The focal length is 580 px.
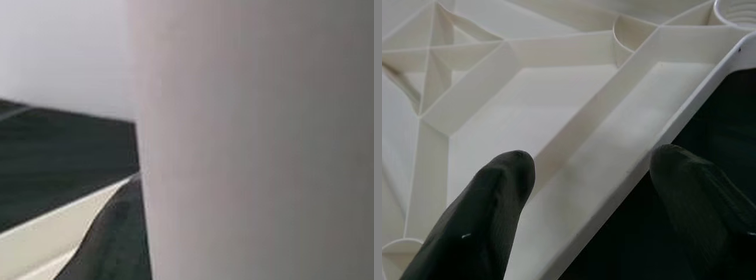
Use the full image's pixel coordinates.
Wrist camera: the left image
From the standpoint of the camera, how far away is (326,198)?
1.98 inches

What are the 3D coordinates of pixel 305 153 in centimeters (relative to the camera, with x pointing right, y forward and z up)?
(1.0, 4.9, -0.1)

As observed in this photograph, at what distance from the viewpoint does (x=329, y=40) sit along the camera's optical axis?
4.4 centimetres

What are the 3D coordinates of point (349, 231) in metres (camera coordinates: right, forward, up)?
(0.015, 0.052, -0.008)

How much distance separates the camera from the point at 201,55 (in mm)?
49

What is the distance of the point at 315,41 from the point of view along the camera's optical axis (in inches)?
1.74

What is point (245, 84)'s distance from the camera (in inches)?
1.88

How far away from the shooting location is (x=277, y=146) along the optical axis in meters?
0.049

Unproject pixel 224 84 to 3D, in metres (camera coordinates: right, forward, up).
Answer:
(0.003, 0.049, 0.005)

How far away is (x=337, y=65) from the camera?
1.75 inches

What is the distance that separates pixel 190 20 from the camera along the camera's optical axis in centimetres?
4.8

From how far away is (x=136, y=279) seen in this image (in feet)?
0.212
